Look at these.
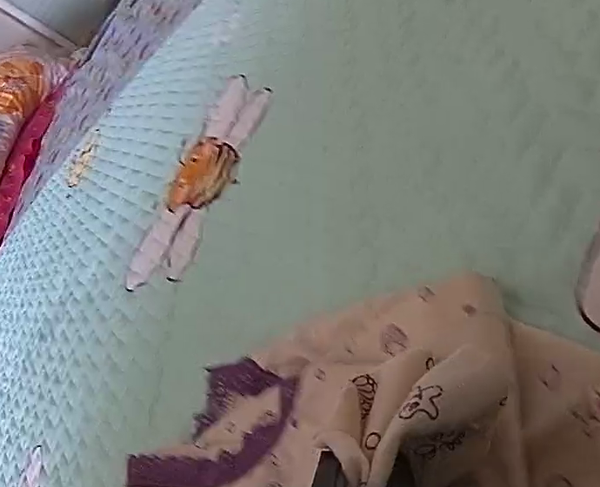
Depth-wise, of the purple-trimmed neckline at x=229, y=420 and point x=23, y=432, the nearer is the purple-trimmed neckline at x=229, y=420.
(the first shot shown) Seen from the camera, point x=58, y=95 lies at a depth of 151.5 cm.
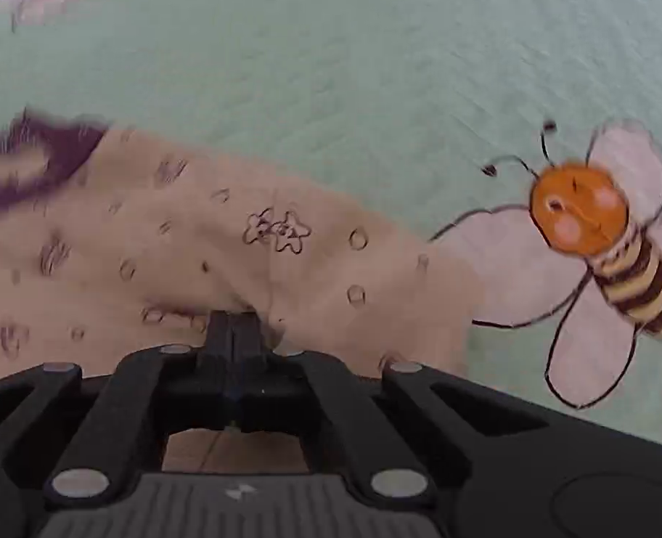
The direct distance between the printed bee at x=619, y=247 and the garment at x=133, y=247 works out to 17.6 cm.
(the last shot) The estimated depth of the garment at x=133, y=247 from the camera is 15.1 cm.
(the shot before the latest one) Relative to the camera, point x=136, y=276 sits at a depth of 48.4 cm.
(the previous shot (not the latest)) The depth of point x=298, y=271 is 31.1 cm.
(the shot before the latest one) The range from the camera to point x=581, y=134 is 21.1 cm.
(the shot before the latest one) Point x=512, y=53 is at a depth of 26.3 cm.
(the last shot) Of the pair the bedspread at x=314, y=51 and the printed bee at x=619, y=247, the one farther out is the bedspread.
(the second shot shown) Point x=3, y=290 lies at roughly 14.4 cm from the camera.
